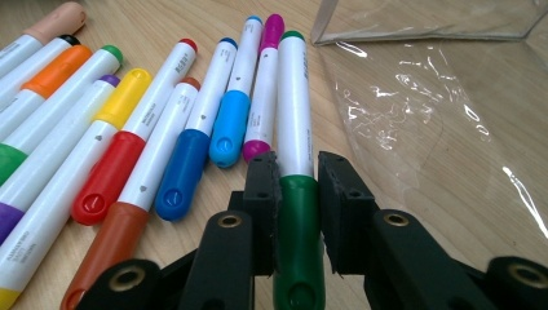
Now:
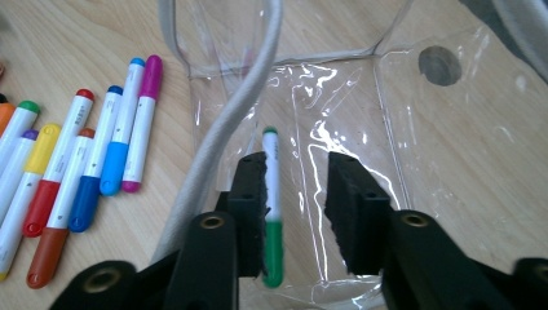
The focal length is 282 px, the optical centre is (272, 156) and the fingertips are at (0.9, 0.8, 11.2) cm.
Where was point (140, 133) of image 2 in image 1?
[268, 84]
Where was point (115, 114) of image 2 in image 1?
[230, 64]
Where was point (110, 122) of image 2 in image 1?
[224, 71]
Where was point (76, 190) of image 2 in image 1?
[173, 150]
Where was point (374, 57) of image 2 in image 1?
[525, 40]
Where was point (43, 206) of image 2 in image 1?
[117, 168]
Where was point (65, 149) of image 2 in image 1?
[159, 97]
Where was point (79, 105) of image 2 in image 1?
[182, 51]
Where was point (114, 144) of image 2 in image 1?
[233, 92]
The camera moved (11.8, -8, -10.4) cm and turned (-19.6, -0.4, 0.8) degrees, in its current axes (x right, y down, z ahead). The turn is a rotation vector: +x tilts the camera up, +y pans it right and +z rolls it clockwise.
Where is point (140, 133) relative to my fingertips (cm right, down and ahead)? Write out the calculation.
Same point in image 1: (268, 84)
Lens distortion: small
Corrected for the turn = (268, 84) rotated by (19.6, 0.4, -0.8) degrees = (268, -34)
Shift in y = -34 - 133 = -167 px
Pixels from centre = -34 - 156 = -190 px
Depth = (focal length · move down - pixels from centre · move ahead) / shift = (282 · (-8) - (-190) · (-10.4)) / (-167) = (-2256 - 1976) / (-167) = -4232 / (-167) = 25.3 cm
Right of the camera = (x - centre x) · depth / focal length = (140 - 272) · 25.3 / 282 = -11.8 cm
Down from the camera = (y - centre y) · depth / focal length = (133 - 156) · 25.3 / 282 = -2.1 cm
Offset = (right, down, depth) - fingertips = (-11.8, -2.1, 25.3) - (0.9, 0.8, 11.2) = (-12.7, -2.9, 14.1) cm
Would the fingertips close on that exact spot? no
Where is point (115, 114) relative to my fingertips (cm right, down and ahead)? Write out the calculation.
Same point in image 1: (230, 64)
Lens distortion: small
Corrected for the turn = (230, 64) rotated by (19.6, 0.4, -0.8) degrees = (222, -61)
Shift in y = -61 - 114 = -175 px
Pixels from centre = -61 - 156 = -217 px
Depth = (focal length · move down - pixels from centre · move ahead) / shift = (282 · (-8) - (-217) · (-10.4)) / (-175) = (-2256 - 2256.8) / (-175) = -4512.8 / (-175) = 25.8 cm
Right of the camera = (x - centre x) · depth / focal length = (115 - 272) · 25.8 / 282 = -14.4 cm
Down from the camera = (y - centre y) · depth / focal length = (114 - 156) · 25.8 / 282 = -3.8 cm
Offset = (right, down, depth) - fingertips = (-14.4, -3.8, 25.8) - (0.9, 0.8, 11.2) = (-15.3, -4.6, 14.6) cm
Would the fingertips close on that exact spot? no
